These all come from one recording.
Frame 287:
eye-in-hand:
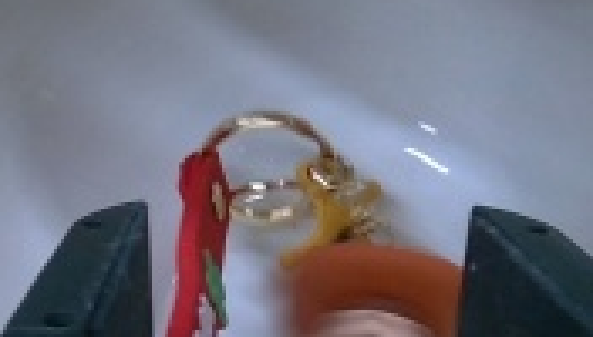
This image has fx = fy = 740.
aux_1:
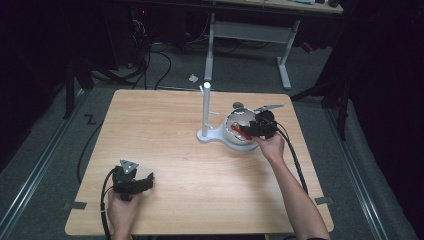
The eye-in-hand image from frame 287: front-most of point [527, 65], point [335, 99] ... point [527, 65]
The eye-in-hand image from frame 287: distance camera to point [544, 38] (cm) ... 13.1
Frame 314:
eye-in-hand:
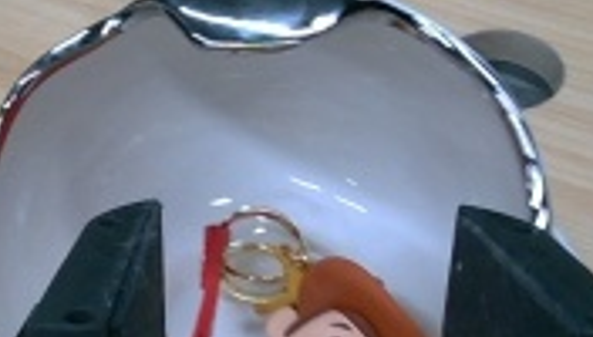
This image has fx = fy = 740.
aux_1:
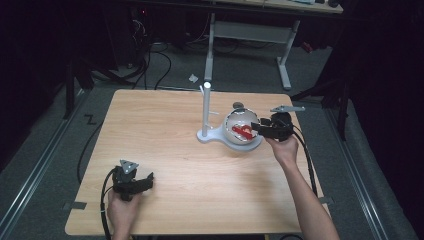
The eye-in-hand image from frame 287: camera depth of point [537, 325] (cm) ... 8.1
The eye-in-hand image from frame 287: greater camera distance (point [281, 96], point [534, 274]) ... point [281, 96]
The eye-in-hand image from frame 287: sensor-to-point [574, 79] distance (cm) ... 12.9
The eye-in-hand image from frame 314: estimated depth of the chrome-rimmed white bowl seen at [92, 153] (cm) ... 20.7
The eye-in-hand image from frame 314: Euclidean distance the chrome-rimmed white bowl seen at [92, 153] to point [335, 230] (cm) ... 7.5
